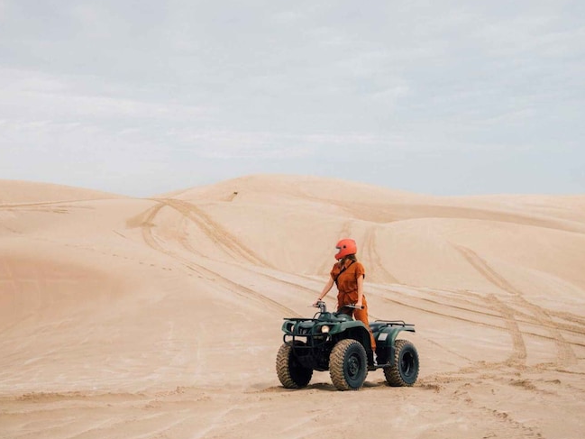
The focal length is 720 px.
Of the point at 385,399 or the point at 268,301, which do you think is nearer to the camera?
the point at 385,399

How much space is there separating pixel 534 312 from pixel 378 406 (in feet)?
39.9

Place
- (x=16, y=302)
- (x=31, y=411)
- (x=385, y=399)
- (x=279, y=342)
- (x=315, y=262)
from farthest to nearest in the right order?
(x=315, y=262) > (x=16, y=302) > (x=279, y=342) > (x=385, y=399) > (x=31, y=411)

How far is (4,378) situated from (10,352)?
2697 mm

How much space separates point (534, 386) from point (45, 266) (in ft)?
41.5

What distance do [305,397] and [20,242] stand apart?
47.7 feet

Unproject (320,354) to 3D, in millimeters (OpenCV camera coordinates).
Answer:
(338, 1641, 8721)

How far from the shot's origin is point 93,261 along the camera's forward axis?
60.7 feet

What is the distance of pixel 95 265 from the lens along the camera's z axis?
18.1 metres

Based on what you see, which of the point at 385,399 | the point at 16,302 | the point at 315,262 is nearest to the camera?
the point at 385,399

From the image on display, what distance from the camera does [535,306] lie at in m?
19.2

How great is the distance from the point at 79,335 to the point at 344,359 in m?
7.26

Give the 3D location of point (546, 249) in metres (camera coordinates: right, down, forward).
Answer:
(10.90, 1.28, 31.04)

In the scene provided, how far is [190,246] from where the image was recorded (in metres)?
26.8

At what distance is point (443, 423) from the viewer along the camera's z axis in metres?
6.44

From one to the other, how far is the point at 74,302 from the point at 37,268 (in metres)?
2.10

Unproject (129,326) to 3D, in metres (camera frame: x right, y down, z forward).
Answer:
(-3.27, 2.15, 14.31)

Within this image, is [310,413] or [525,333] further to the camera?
[525,333]

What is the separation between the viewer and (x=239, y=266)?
22.7 meters

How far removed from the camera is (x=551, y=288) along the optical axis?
972 inches

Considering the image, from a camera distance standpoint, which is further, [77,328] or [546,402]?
[77,328]

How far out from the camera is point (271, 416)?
665 centimetres

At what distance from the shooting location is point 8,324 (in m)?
14.8
